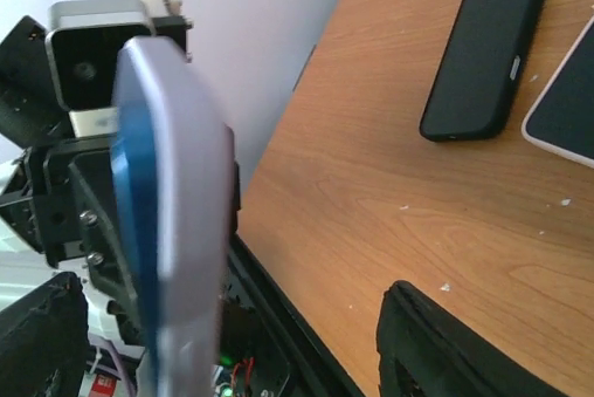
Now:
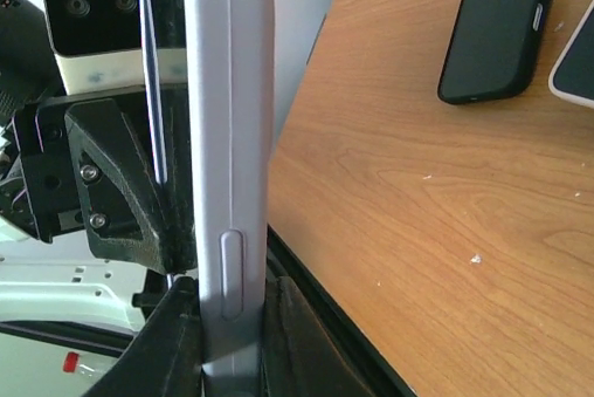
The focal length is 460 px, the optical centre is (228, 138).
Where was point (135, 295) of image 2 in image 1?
[110, 302]
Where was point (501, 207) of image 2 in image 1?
[471, 240]
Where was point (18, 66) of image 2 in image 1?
moved
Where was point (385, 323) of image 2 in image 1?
[354, 345]
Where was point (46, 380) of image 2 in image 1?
hidden
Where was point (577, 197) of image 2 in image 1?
[541, 235]
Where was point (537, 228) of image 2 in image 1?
[503, 262]
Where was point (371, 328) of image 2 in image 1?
[340, 349]
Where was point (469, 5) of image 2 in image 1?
[453, 50]
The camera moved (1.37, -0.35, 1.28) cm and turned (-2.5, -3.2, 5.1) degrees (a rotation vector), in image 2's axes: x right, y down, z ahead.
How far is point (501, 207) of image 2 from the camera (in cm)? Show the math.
Match in image 1: (471, 240)
Lens distortion: small
Without the rotation = (471, 240) rotated by (2.5, 3.2, -5.1) degrees = (510, 198)
Disparity in x = 510 − 501 = 9 px, too small to triangulate
Depth ≈ 28.1 cm
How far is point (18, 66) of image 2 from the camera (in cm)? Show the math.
Match in image 1: it moved, so can't triangulate
Depth ≈ 24.6 cm
